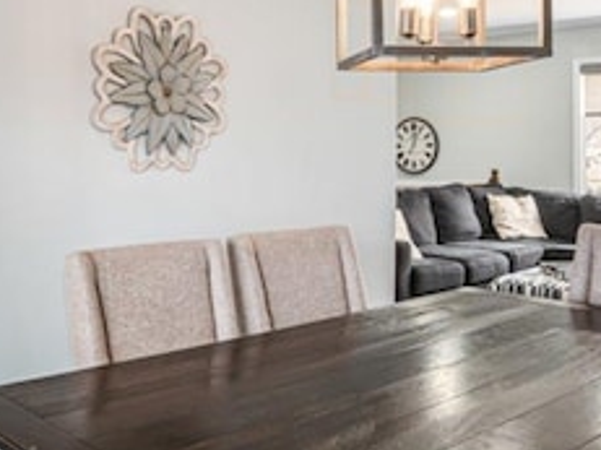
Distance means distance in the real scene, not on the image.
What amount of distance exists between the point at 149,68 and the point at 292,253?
882 mm

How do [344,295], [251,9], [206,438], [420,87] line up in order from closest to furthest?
[206,438] < [344,295] < [251,9] < [420,87]

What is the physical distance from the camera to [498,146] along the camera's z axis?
26.5 feet

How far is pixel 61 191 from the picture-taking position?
8.21 feet

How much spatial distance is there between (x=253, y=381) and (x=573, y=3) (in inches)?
228

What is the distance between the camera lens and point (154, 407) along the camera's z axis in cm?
151

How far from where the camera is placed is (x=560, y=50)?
760 cm

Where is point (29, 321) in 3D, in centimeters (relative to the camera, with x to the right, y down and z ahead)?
(-87, 30, 245)

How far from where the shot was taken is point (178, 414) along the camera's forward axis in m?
1.47

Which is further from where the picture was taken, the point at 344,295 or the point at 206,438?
the point at 344,295

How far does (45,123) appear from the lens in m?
2.44

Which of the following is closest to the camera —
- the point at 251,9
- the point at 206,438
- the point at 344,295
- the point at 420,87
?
the point at 206,438

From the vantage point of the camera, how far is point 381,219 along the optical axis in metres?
3.69

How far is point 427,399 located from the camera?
1608 mm

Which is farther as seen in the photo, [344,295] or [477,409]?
[344,295]

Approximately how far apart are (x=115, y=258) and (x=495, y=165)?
670cm

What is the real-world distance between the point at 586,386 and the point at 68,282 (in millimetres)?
1182

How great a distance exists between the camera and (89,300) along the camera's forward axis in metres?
1.84

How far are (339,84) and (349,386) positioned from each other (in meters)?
2.00

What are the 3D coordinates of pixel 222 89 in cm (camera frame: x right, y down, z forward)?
(-31, -53, 295)

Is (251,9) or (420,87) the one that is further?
(420,87)

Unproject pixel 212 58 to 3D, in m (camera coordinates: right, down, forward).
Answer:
(-0.35, -0.64, 2.89)

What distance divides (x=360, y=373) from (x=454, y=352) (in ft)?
1.04
